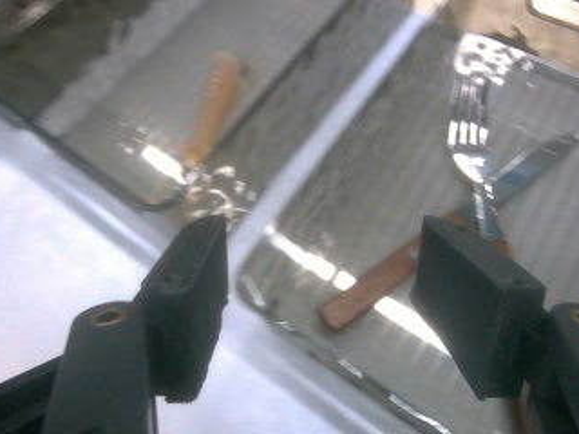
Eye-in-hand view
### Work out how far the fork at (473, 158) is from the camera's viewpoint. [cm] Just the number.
25.0

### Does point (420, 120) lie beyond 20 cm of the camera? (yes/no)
yes

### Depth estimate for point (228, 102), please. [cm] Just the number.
27.1

